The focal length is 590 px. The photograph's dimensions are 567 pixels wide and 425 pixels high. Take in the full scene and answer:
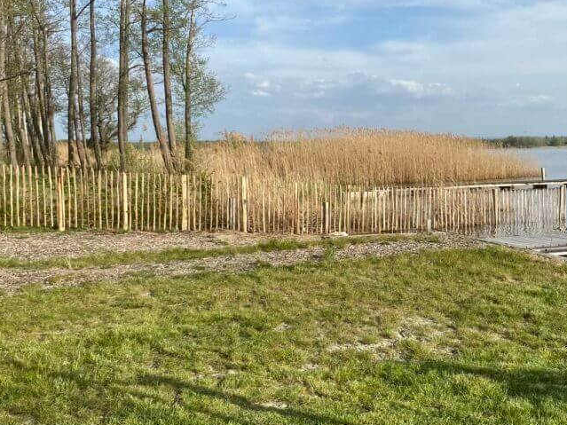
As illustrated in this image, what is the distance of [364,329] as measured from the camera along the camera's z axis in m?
5.53

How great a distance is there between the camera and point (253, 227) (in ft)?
41.0

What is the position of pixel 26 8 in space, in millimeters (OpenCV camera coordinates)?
(-9301, -7395, 21727)

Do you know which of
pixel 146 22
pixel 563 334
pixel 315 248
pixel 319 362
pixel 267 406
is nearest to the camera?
pixel 267 406

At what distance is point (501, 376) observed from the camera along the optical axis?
4.26 m

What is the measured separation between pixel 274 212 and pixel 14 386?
888cm

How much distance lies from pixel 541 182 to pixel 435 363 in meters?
23.8

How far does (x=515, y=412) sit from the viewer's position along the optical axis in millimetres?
3568

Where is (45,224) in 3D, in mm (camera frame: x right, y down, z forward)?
(-4623, 226, 11659)

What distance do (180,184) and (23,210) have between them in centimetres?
301

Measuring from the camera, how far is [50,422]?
338cm

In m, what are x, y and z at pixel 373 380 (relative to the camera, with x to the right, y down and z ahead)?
(0.64, 1.20, 4.16)

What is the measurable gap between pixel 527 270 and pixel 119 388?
253 inches

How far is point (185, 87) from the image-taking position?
24.4 meters

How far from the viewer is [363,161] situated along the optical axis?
1971 centimetres

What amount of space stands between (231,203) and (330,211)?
2285 mm

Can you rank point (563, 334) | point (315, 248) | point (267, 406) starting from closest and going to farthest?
point (267, 406)
point (563, 334)
point (315, 248)

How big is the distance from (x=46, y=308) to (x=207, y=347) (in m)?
2.18

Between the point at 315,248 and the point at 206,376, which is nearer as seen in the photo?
the point at 206,376

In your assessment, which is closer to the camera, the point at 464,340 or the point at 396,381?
the point at 396,381

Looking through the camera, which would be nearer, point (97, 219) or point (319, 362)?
point (319, 362)

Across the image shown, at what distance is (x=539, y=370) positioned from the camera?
4.42 metres

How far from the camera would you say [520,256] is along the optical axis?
9206 millimetres
